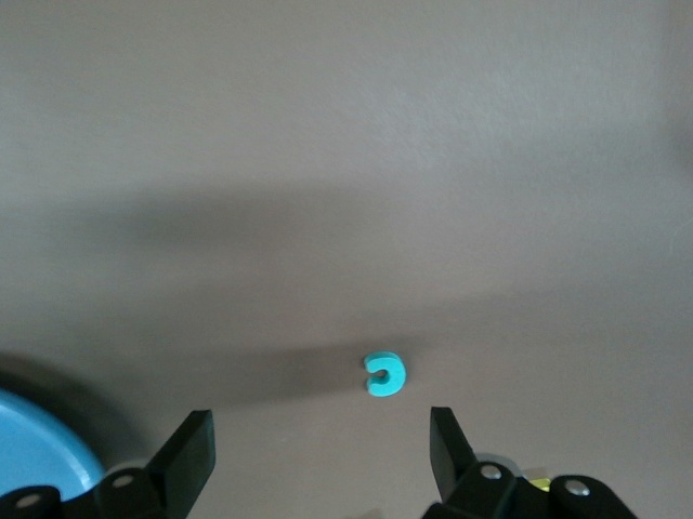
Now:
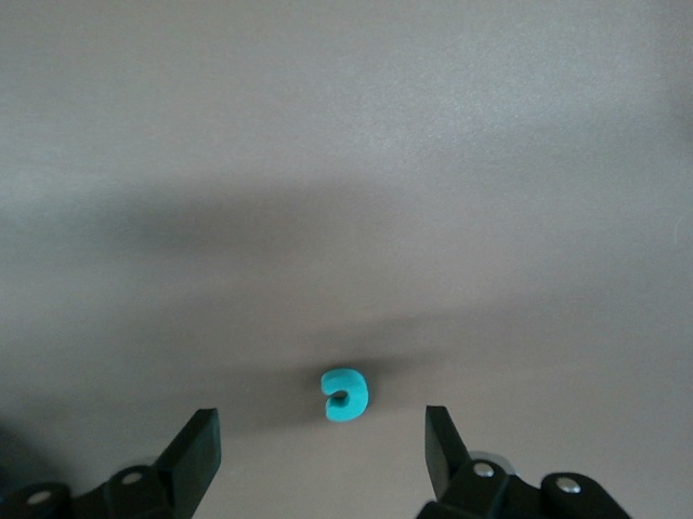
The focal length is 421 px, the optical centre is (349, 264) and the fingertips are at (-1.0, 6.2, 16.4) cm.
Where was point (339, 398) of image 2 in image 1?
[379, 377]
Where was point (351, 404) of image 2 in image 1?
[390, 381]
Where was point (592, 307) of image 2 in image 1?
[598, 304]
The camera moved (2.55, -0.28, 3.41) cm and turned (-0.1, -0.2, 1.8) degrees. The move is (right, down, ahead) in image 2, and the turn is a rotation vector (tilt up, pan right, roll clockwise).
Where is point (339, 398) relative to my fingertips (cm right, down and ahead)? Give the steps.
Same point in image 1: (379, 377)
Lens distortion: small
Without the rotation = (379, 377) rotated by (0.1, 0.2, -1.8) degrees = (384, 375)
Shift in x = 384 - 339 = 45 px
Pixels from centre = 384 - 349 = 35 px
Depth = (focal length · move right - pixels from centre · move ahead) / shift = (421 · 2.55 - 35 · 3.41) / 45 = (1073.55 - 119.35) / 45 = 954.2 / 45 = 21.2 cm
Right of the camera = (x - centre x) · depth / focal length = (339 - 349) · 21.2 / 421 = -0.5 cm
Down from the camera = (y - centre y) · depth / focal length = (398 - 264) · 21.2 / 421 = 6.7 cm
Offset = (right, down, depth) - fingertips = (-0.5, 6.7, 21.2) - (-1.0, 6.2, 16.4) = (0.5, 0.5, 4.8) cm
Between the fingers? no
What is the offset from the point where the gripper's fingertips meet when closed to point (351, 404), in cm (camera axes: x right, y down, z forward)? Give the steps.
Same point in image 1: (390, 381)
Lens distortion: small
Without the rotation = (390, 381) rotated by (0.1, 0.2, -1.8) degrees = (395, 379)
Shift in x = 395 - 351 = 44 px
Pixels from centre = 395 - 349 = 46 px
Depth = (focal length · move right - pixels from centre · move ahead) / shift = (421 · 2.55 - 46 · 3.41) / 44 = (1073.55 - 156.86) / 44 = 916.69 / 44 = 20.8 cm
Right of the camera = (x - centre x) · depth / focal length = (351 - 349) · 20.8 / 421 = 0.1 cm
Down from the camera = (y - centre y) · depth / focal length = (404 - 264) · 20.8 / 421 = 6.9 cm
Offset = (right, down, depth) - fingertips = (0.1, 6.9, 20.8) - (-1.0, 6.2, 16.4) = (1.1, 0.7, 4.4) cm
Between the fingers? no
